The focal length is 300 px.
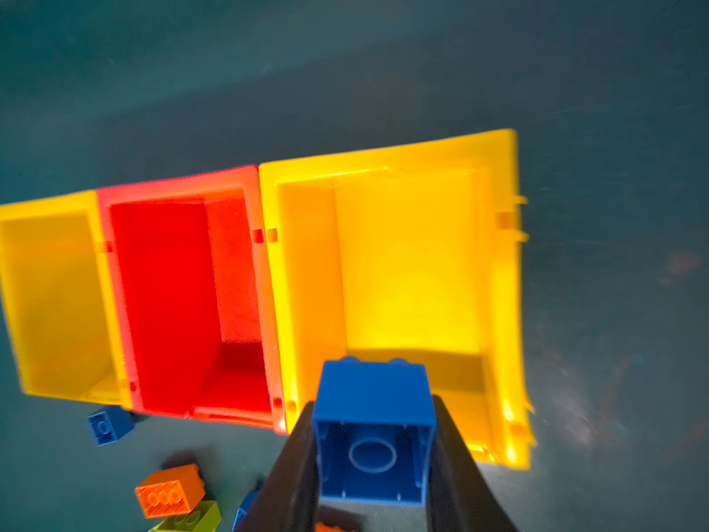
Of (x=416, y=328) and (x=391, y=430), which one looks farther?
(x=416, y=328)

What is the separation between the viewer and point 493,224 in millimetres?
119

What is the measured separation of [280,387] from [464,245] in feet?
0.450

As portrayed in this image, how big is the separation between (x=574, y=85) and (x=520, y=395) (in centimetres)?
16.4

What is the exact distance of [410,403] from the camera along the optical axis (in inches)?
3.19

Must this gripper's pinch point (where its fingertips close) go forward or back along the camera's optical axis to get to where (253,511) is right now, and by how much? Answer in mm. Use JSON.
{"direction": "back", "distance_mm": 37}

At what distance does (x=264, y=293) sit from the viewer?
0.157 metres

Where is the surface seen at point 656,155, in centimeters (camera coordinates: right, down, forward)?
(17.0, -5.8, 16.0)

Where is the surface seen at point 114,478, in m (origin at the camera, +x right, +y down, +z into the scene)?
(-0.279, 0.230, 0.370)

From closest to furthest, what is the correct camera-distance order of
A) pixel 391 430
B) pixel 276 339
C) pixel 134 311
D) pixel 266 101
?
pixel 391 430
pixel 276 339
pixel 134 311
pixel 266 101

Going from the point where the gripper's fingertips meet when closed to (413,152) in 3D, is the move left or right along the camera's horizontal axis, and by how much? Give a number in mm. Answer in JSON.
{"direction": "right", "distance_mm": 24}

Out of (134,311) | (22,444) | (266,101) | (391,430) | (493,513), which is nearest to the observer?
(493,513)

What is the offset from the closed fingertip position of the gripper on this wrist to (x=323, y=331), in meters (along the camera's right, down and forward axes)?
(-0.020, -0.006, 0.096)

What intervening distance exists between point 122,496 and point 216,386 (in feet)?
0.828

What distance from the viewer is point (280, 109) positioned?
0.223 metres

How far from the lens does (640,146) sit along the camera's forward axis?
16.2 cm

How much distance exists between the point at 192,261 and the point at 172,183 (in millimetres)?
95

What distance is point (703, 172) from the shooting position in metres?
0.156

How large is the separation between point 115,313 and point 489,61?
280 millimetres

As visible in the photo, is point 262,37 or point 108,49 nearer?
point 262,37

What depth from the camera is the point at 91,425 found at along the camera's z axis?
0.322m

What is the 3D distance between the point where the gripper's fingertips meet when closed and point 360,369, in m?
0.018

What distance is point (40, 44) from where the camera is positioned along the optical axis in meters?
0.286

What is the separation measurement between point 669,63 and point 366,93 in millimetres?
170

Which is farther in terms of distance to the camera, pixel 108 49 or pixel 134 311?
pixel 108 49

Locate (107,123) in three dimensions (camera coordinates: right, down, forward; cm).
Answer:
(-23.3, -12.6, 27.8)

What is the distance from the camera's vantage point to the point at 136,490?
0.323 metres
